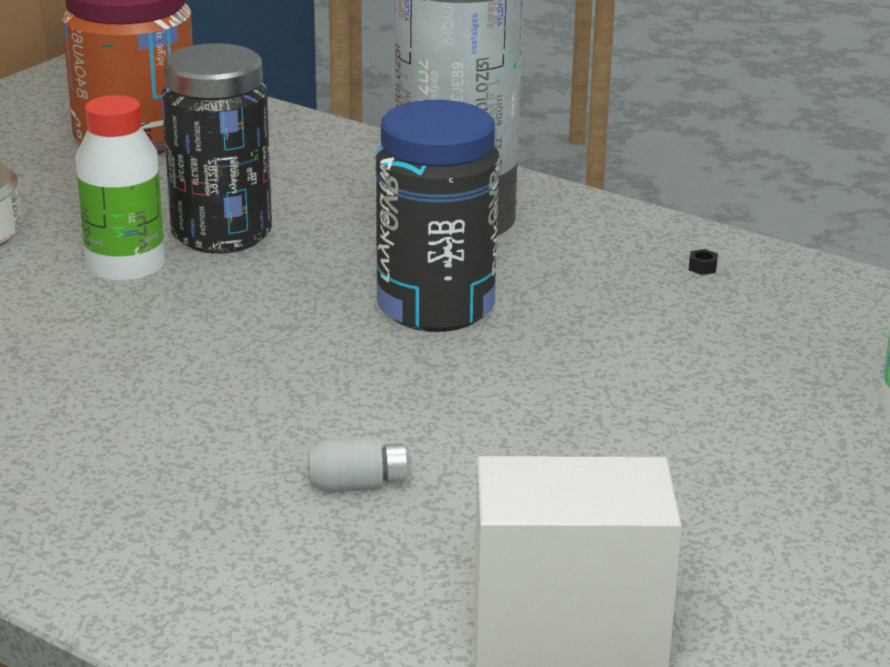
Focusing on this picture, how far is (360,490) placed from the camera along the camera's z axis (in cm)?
84.9

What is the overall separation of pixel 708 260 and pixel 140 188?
0.330 meters

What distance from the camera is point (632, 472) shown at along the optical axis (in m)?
0.725

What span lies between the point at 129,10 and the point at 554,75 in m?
2.270

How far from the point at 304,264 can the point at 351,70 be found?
6.529 feet

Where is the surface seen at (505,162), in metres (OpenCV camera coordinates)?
(0.036, -0.102, 1.077)

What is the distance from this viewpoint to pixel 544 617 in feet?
2.347

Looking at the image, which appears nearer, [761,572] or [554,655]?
[554,655]

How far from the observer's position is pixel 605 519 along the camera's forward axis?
0.696 metres

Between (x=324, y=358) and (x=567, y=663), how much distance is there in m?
0.287

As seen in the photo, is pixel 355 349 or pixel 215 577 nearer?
pixel 215 577

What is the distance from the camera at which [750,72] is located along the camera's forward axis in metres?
3.384

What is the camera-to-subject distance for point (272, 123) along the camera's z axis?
1.248 m

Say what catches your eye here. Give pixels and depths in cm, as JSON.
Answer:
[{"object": "jar", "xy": [436, 214], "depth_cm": 94.8}]

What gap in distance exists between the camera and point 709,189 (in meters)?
2.912

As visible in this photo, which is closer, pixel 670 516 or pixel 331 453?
pixel 670 516

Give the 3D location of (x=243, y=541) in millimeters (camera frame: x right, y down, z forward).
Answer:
(-91, 94, 815)

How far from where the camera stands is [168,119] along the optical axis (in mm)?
1037
